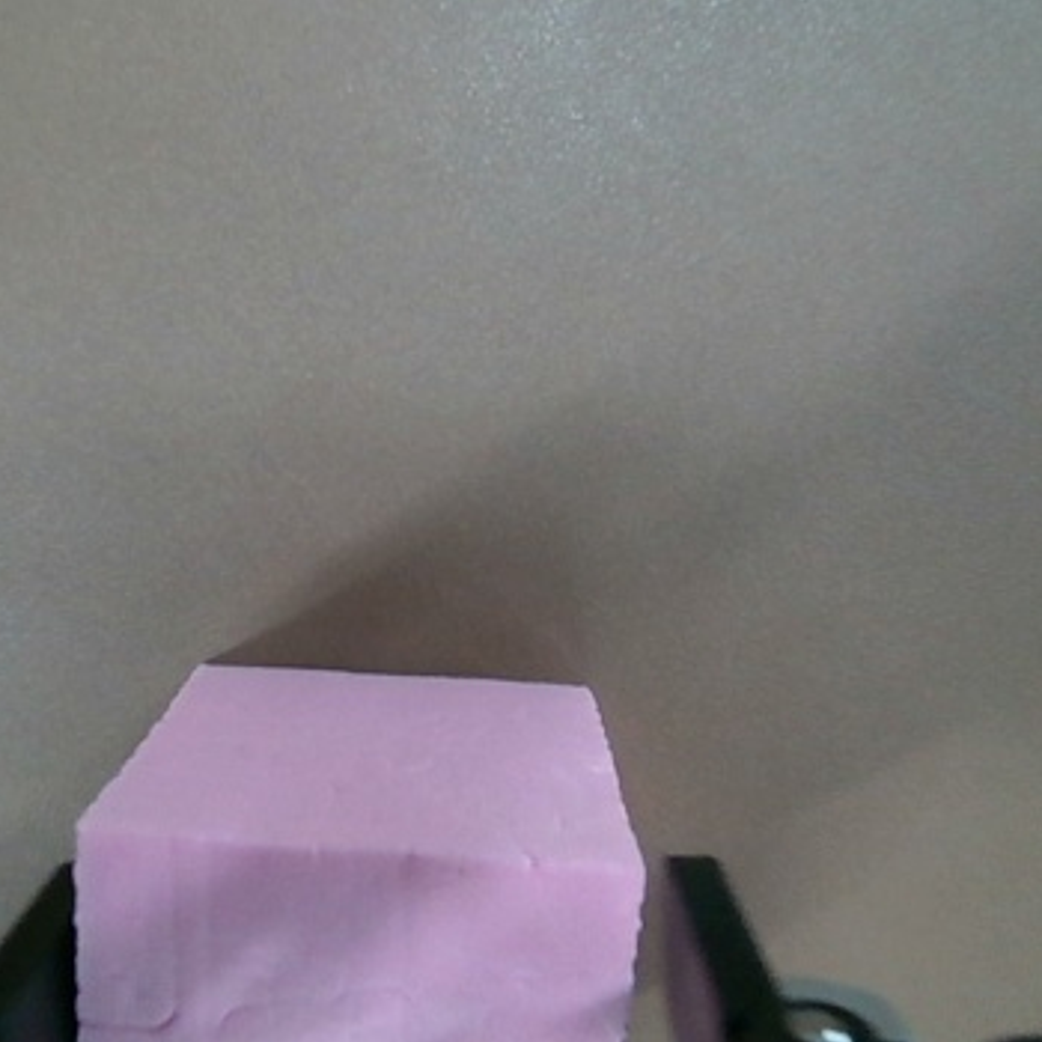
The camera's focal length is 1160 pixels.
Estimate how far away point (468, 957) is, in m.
0.120
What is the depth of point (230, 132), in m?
0.170
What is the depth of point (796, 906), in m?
0.189
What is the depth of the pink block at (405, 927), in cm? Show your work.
True span ≈ 5.9 cm
Opposite edges: (78, 927), (638, 927)
Span in the image = 638 - 78 = 560 px
Depth = focal length · true span / span in the image = 1160 · 5.9 / 560 = 12.2 cm
